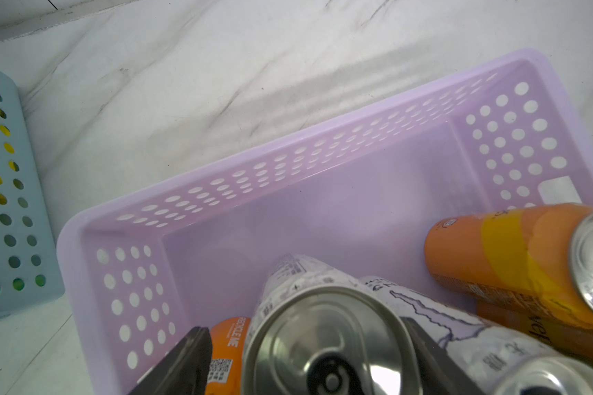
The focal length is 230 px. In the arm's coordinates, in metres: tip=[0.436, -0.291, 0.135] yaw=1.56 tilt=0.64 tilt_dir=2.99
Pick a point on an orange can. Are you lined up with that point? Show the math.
Orange can: pixel (526, 257)
Going straight down, the gripper lands at: (290, 334)
Error right in the picture: about 0.133 m
Error up in the picture: about 0.027 m
Picture right, in the arm's axes = (cos(yaw), sin(yaw)) = (cos(1.56), sin(1.56)) = (0.011, 1.000)
Picture up, in the arm's axes = (-sin(yaw), cos(yaw)) = (-1.000, 0.011)
Move = error right * picture right + error up * picture up = 0.133 * (0.011, 1.000) + 0.027 * (-1.000, 0.011) = (-0.026, 0.133) m
Target = tip + move = (0.436, -0.291) + (-0.026, 0.133) = (0.410, -0.158) m
Length of the move = sqrt((-0.026)^2 + 0.133^2) = 0.136 m
Lined up (within 0.02 m)? 0.136 >= 0.02, so no
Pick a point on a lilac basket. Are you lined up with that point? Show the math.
Lilac basket: pixel (478, 143)
Going straight down, the gripper lands at: (290, 334)
Error right in the picture: about 0.188 m
Error up in the picture: about 0.123 m
Picture right, in the arm's axes = (cos(yaw), sin(yaw)) = (cos(1.56), sin(1.56)) = (0.011, 1.000)
Picture up, in the arm's axes = (-sin(yaw), cos(yaw)) = (-1.000, 0.011)
Move = error right * picture right + error up * picture up = 0.188 * (0.011, 1.000) + 0.123 * (-1.000, 0.011) = (-0.121, 0.189) m
Target = tip + move = (0.436, -0.291) + (-0.121, 0.189) = (0.315, -0.102) m
Length of the move = sqrt((-0.121)^2 + 0.189^2) = 0.224 m
Lined up (within 0.02 m)? 0.224 >= 0.02, so no
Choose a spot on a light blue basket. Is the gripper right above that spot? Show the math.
Light blue basket: pixel (15, 224)
Going straight down, the gripper lands at: (290, 334)
Error right in the picture: about -0.188 m
Error up in the picture: about 0.048 m
Picture right, in the arm's axes = (cos(yaw), sin(yaw)) = (cos(1.56), sin(1.56)) = (0.011, 1.000)
Picture up, in the arm's axes = (-sin(yaw), cos(yaw)) = (-1.000, 0.011)
Move = error right * picture right + error up * picture up = -0.188 * (0.011, 1.000) + 0.048 * (-1.000, 0.011) = (-0.050, -0.187) m
Target = tip + move = (0.436, -0.291) + (-0.050, -0.187) = (0.386, -0.478) m
Length of the move = sqrt((-0.050)^2 + (-0.187)^2) = 0.194 m
Lined up (within 0.02 m)? 0.194 >= 0.02, so no
